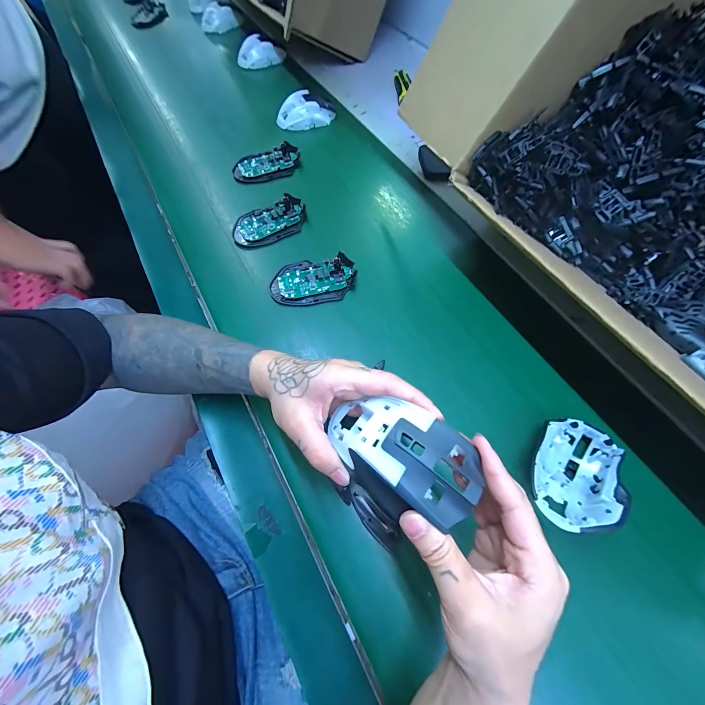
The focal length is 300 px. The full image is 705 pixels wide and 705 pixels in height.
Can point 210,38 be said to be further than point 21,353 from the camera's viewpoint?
Yes

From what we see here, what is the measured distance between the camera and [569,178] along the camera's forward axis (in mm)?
324

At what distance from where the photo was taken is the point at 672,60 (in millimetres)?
295

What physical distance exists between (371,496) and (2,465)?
27.7cm

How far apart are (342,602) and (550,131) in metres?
0.517

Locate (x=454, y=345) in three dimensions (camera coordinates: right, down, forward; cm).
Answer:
(13.2, -0.9, 38.7)

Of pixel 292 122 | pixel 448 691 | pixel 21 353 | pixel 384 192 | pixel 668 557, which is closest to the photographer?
pixel 448 691

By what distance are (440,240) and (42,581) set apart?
1.727ft

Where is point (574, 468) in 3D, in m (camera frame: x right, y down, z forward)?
(0.228, 0.119, 0.309)

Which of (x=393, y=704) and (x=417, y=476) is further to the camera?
(x=393, y=704)

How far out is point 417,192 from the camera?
1.610ft

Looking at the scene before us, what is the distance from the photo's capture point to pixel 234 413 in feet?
1.121

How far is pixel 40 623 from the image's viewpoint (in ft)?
0.556

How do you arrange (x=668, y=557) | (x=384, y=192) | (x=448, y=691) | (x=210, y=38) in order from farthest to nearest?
(x=210, y=38), (x=384, y=192), (x=668, y=557), (x=448, y=691)

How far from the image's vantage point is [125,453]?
483 millimetres

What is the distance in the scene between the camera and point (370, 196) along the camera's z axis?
0.490 metres

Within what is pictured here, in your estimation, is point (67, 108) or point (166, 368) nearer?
point (166, 368)

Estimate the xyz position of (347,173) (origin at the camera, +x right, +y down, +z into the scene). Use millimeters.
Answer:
(-8, -308, 517)

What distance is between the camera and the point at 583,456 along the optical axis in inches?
12.27

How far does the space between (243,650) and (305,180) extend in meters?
0.660

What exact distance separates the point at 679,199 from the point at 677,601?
0.400 m

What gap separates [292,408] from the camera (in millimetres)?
228

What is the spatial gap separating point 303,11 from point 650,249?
0.660m
